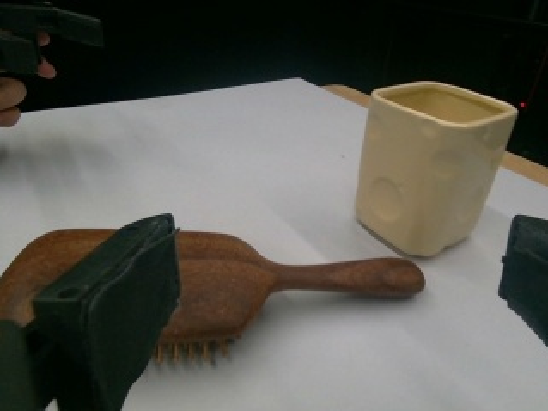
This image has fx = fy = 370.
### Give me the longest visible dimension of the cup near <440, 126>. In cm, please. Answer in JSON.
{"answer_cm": 13.3}

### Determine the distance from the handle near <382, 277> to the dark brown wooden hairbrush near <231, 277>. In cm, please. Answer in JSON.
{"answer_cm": 9.2}

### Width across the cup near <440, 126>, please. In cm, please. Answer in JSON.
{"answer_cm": 9.5}

